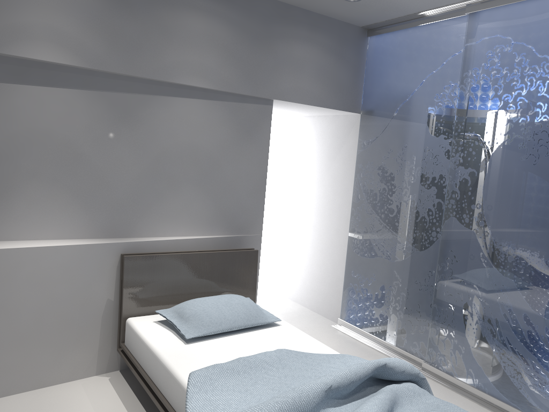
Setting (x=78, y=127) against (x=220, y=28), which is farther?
(x=220, y=28)

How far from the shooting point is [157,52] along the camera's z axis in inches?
126

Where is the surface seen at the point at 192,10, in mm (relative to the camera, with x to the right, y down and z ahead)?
(-568, -1357, 3302)

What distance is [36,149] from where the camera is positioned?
9.63 feet

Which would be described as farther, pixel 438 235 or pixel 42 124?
pixel 438 235

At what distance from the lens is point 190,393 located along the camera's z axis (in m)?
2.13

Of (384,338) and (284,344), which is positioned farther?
(384,338)

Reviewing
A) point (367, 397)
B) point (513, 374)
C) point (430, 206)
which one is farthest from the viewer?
point (430, 206)

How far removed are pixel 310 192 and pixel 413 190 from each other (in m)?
1.37

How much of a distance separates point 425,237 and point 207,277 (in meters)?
1.71

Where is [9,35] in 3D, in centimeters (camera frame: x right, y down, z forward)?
(-150, -97, 270)

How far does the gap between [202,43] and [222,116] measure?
54 centimetres

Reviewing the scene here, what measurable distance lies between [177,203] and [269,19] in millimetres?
1582

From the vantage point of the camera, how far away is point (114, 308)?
319 cm

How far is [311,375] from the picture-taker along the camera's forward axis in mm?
2439

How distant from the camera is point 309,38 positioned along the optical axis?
3904mm

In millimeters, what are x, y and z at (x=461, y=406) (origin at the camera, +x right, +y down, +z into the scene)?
(1254, 1340, 3183)

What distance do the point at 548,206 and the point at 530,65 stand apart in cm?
90

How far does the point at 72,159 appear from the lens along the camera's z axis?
3.06 meters

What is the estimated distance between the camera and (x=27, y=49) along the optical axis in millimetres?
2759

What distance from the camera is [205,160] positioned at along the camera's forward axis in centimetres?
356

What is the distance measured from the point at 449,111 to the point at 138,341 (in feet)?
8.86

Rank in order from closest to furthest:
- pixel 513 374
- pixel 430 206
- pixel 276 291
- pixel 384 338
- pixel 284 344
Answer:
pixel 284 344 < pixel 513 374 < pixel 430 206 < pixel 384 338 < pixel 276 291
